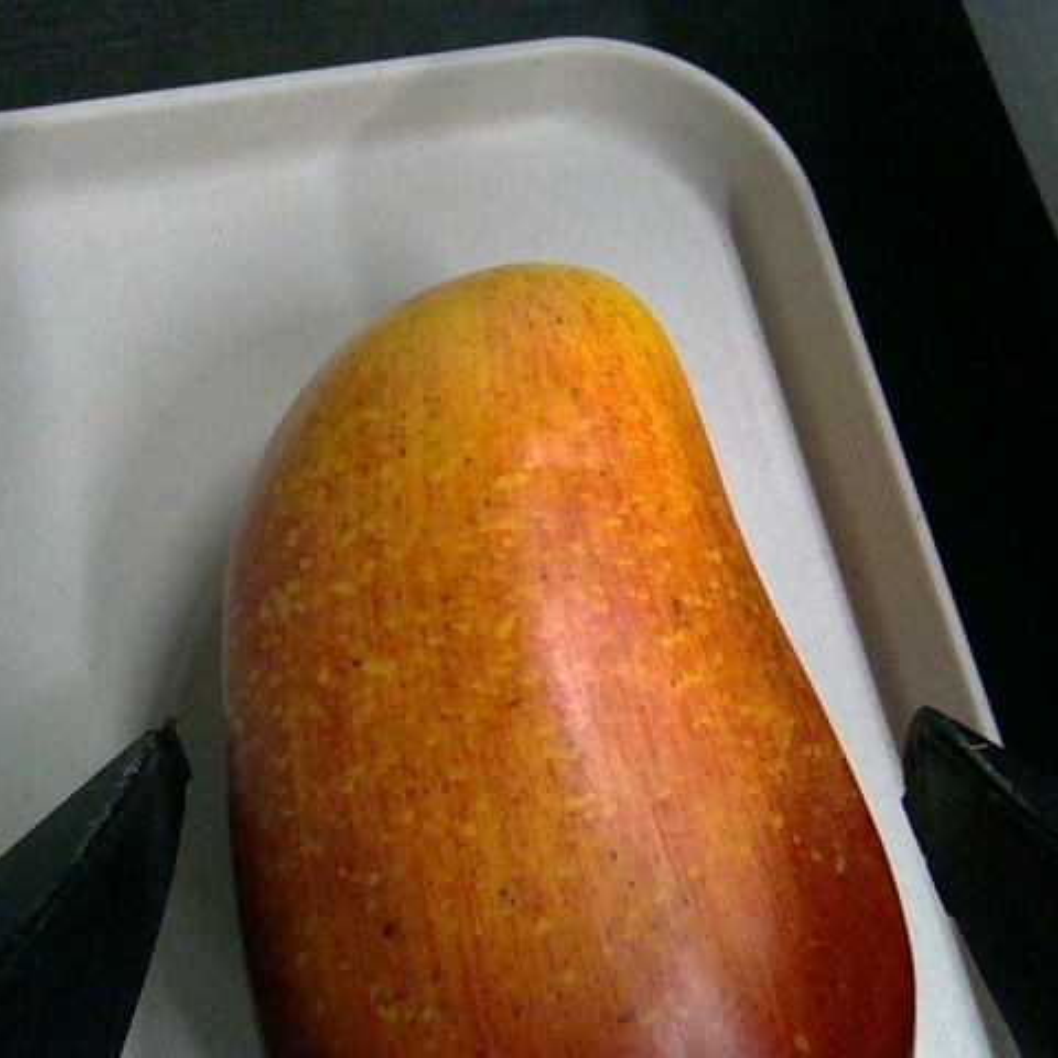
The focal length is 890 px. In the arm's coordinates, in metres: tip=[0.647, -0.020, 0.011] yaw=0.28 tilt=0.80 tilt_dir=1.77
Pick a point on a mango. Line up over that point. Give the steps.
Mango: at (552, 708)
Going straight down, the gripper lands at: (540, 748)
Gap right in the picture: about -0.004 m
Gap up in the picture: about 0.001 m
Picture right, in the arm's axes = (cos(yaw), sin(yaw)) = (cos(0.28), sin(0.28)) = (0.961, 0.276)
Picture up, in the arm's axes = (-sin(yaw), cos(yaw)) = (-0.276, 0.961)
Move = gap right * picture right + gap up * picture up = -0.004 * (0.961, 0.276) + 0.001 * (-0.276, 0.961) = (-0.004, 0.000) m
Target = tip + move = (0.647, -0.020) + (-0.004, 0.000) = (0.643, -0.020) m
Length of the move = sqrt((-0.004)^2 + 0.000^2) = 0.004 m
Lined up to begin with (within 0.02 m)? 0.004 < 0.02, so yes
